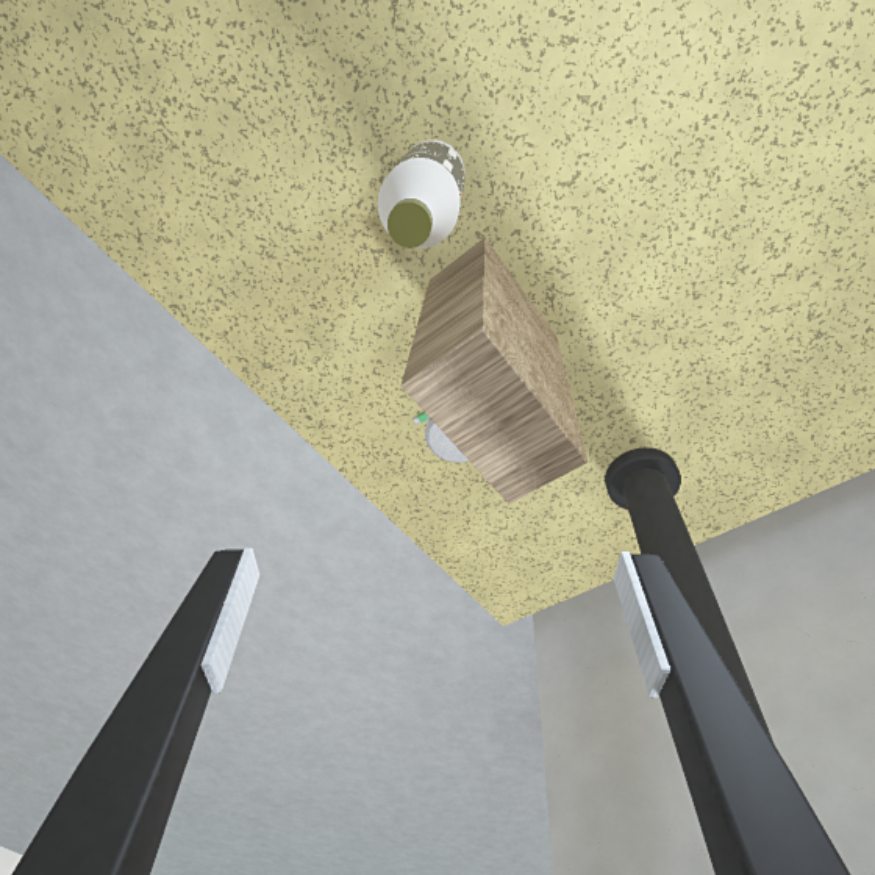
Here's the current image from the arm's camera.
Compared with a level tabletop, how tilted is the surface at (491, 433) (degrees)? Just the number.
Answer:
0
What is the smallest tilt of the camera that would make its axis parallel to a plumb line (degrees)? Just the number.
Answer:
34
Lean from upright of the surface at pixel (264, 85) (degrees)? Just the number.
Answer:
90
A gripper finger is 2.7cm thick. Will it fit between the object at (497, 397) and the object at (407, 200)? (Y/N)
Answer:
Y.
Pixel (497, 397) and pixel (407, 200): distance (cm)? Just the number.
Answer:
14.7
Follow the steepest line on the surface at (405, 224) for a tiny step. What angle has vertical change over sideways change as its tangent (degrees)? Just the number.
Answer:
0
